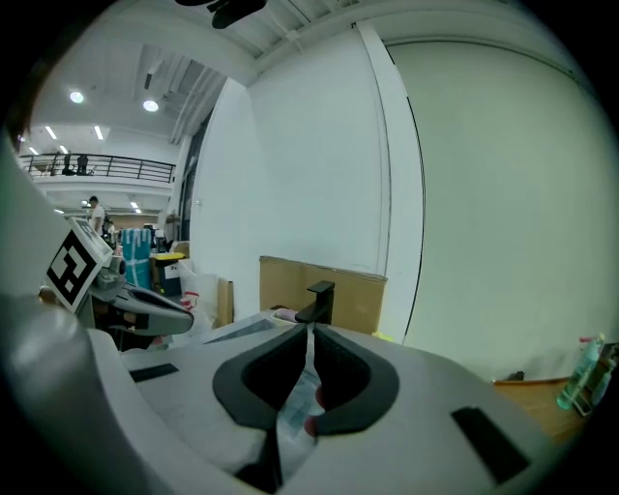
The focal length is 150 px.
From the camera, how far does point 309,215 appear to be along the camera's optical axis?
60.3 centimetres

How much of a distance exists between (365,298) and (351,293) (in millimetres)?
47

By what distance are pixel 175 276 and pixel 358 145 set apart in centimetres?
232.4

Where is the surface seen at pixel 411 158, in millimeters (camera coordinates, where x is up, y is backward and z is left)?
(288, -355, -317)

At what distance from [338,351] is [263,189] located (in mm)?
863

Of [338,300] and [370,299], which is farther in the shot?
[338,300]

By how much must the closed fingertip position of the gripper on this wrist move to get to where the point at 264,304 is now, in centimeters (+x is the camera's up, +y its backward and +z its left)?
(-23.7, -63.4, 23.6)

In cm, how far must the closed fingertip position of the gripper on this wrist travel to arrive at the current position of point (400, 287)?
39.8

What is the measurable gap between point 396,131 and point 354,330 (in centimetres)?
69.3

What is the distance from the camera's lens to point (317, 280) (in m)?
0.540

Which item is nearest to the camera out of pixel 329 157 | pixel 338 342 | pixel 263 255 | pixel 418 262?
pixel 338 342

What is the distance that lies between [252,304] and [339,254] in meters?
0.640

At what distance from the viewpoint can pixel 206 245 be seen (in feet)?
4.325

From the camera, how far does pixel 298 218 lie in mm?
634

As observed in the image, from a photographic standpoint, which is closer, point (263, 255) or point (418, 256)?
point (418, 256)

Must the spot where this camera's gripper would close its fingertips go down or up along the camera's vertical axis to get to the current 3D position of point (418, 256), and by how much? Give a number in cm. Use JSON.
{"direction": "up", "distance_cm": 3.5}

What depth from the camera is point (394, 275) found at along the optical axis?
0.398 m

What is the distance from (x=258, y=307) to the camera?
804mm

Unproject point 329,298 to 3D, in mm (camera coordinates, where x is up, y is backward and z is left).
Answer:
(-139, -408, -57)

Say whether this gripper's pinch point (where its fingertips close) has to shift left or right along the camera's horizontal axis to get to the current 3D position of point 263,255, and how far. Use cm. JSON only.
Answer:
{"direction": "left", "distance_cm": 23.5}

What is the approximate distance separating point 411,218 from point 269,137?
925mm

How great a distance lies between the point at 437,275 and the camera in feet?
1.505

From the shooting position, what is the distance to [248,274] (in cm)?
85.7

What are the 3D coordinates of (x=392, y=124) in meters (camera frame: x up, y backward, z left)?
(0.443, -0.376, -0.289)

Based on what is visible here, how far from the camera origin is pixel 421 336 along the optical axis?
0.472 metres

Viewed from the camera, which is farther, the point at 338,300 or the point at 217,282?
the point at 217,282

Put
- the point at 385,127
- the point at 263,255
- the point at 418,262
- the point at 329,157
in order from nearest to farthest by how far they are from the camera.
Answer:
the point at 418,262
the point at 385,127
the point at 329,157
the point at 263,255
